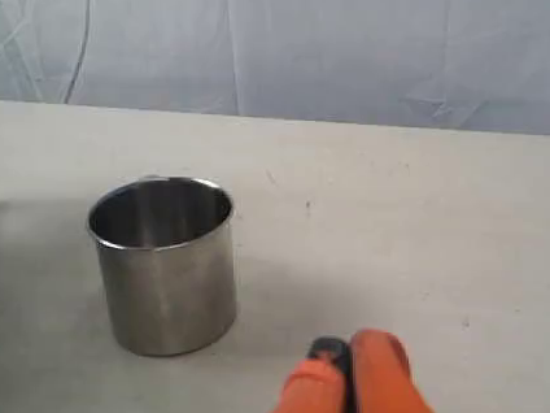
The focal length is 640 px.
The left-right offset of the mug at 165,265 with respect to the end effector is 4.0 inches left.
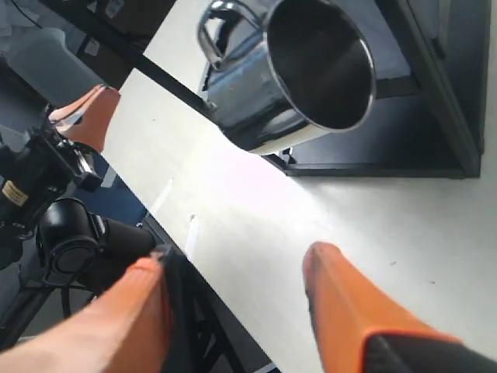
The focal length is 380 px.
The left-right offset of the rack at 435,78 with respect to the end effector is 5.0 inches right.
